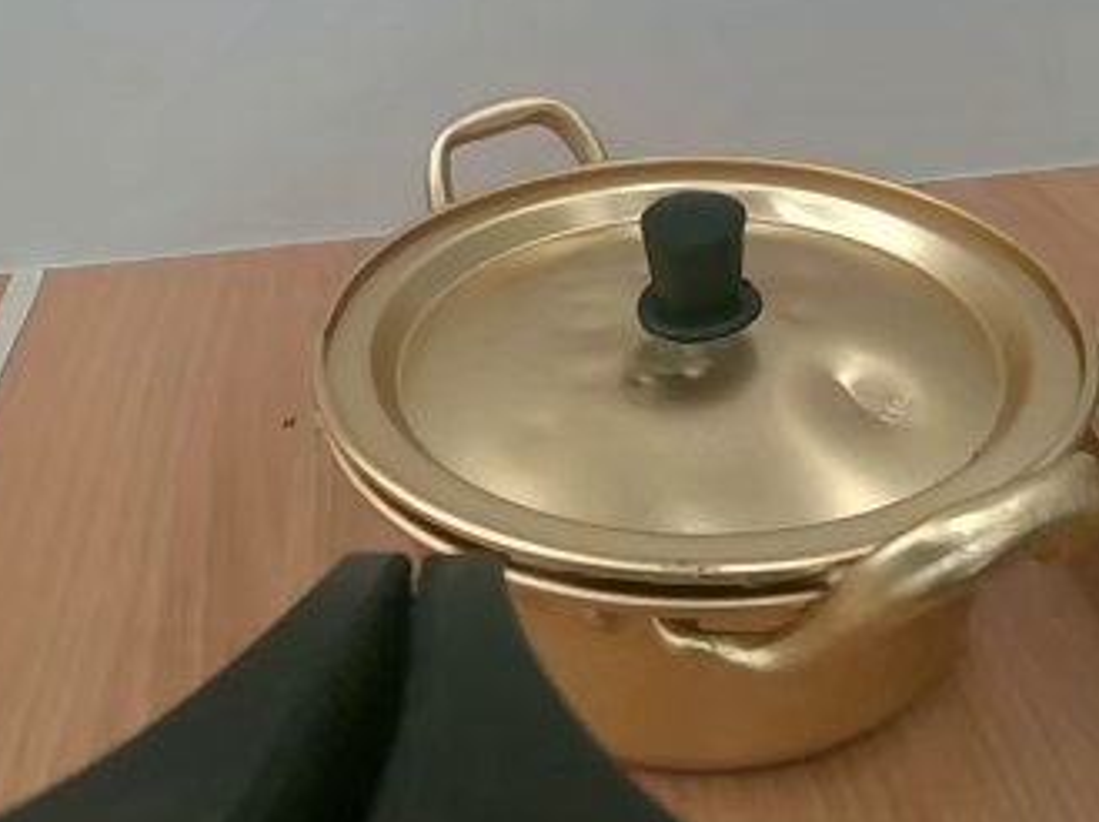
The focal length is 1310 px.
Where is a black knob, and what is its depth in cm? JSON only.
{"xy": [696, 299], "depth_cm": 27.9}
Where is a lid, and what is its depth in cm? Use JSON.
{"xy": [726, 372], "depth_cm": 27.1}
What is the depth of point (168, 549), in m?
0.35
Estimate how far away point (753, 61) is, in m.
0.48
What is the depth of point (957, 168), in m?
0.51
